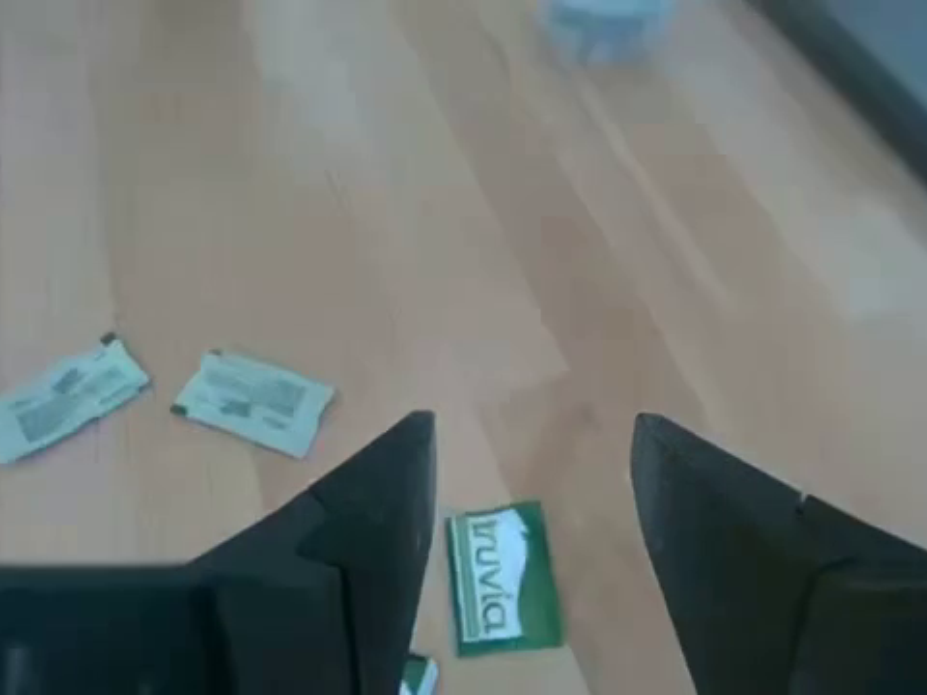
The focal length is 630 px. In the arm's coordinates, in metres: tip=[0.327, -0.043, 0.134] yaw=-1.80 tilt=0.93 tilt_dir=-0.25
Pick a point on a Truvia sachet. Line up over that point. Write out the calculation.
Truvia sachet: pixel (495, 572)
Where the gripper would land: (495, 604)
Offset right in the picture ≈ 0.000 m
Offset up in the picture ≈ 0.011 m
Picture right, in the arm's axes = (cos(yaw), sin(yaw)) = (cos(-1.80), sin(-1.80)) = (-0.227, -0.974)
Picture up, in the arm's axes = (-sin(yaw), cos(yaw)) = (0.974, -0.227)
Move = offset right * picture right + offset up * picture up = 0.000 * (-0.227, -0.974) + 0.011 * (0.974, -0.227) = (0.011, -0.002) m
Target = tip + move = (0.327, -0.043) + (0.011, -0.002) = (0.338, -0.045) m
Length of the move = sqrt(0.011^2 + (-0.002)^2) = 0.011 m
Lined up before the move (within 0.02 m)? 0.011 < 0.02, so yes
